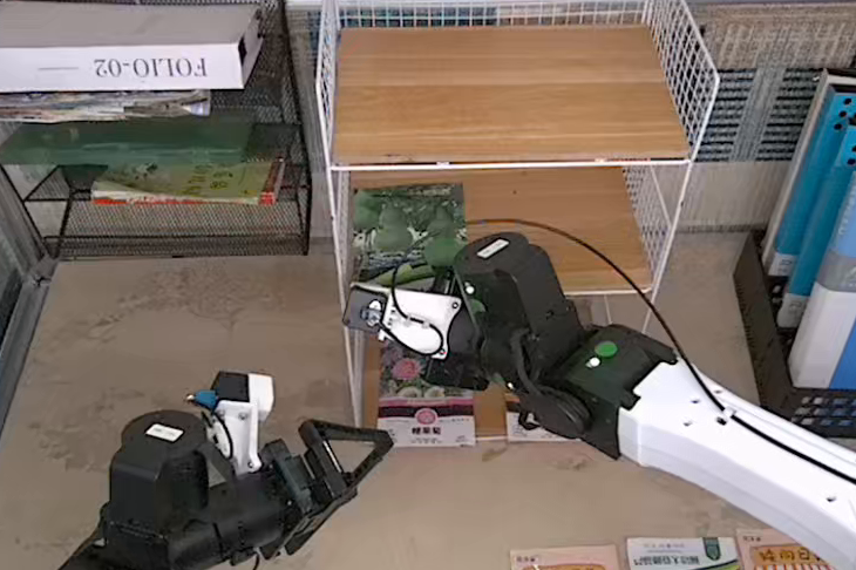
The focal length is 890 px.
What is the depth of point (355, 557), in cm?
94.5
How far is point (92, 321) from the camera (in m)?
1.158
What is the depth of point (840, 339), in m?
0.949
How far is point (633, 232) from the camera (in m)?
0.895
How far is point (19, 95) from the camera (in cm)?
81.2
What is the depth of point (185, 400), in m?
1.077
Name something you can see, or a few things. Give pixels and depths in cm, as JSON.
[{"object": "white folio box", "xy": [219, 41], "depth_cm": 80.3}, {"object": "red green book", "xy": [194, 182], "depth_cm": 102.3}, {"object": "green book in tray", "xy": [134, 142], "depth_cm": 97.1}]
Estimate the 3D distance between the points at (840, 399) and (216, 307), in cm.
76.6
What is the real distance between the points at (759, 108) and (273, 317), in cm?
67.4
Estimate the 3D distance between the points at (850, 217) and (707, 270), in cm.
34.1
